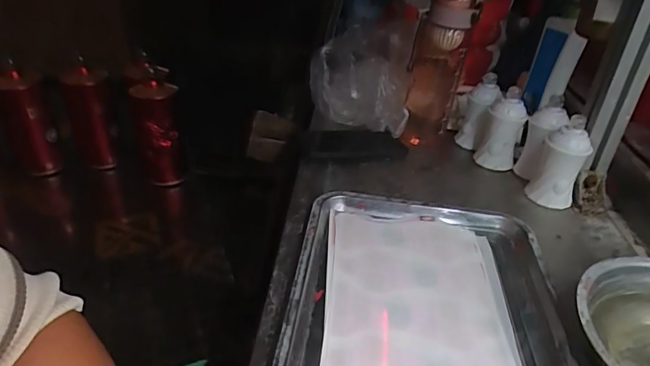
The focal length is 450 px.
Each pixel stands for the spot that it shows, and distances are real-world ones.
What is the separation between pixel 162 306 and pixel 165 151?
0.31 meters

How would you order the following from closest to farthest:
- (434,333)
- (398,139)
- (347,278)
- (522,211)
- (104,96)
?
1. (434,333)
2. (347,278)
3. (522,211)
4. (398,139)
5. (104,96)

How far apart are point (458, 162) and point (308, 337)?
43.8 cm

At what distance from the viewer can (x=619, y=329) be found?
0.41m

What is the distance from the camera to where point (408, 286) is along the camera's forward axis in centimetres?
45.8

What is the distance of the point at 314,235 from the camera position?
1.613 feet

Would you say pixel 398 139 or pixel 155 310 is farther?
pixel 398 139

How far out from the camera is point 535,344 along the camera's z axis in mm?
423

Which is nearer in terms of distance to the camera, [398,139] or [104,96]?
[398,139]

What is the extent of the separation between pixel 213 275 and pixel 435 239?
12.72 inches

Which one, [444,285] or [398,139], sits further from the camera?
[398,139]

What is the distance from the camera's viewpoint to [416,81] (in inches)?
28.07

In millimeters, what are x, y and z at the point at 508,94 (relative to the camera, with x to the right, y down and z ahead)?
(266, -128, 657)

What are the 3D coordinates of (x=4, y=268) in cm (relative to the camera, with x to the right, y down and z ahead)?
(-19.9, 5.3, 28.2)

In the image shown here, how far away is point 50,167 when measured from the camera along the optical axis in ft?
2.91

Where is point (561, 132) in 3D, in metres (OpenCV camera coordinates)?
(0.305, -0.065, 0.585)

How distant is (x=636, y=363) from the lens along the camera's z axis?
0.39 meters

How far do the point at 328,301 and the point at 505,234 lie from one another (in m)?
0.24

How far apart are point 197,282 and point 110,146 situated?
0.41m

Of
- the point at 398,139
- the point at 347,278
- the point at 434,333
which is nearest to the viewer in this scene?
the point at 434,333

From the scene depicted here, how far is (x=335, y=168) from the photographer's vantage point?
2.167 ft

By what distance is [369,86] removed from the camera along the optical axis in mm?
726

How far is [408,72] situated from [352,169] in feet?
0.62
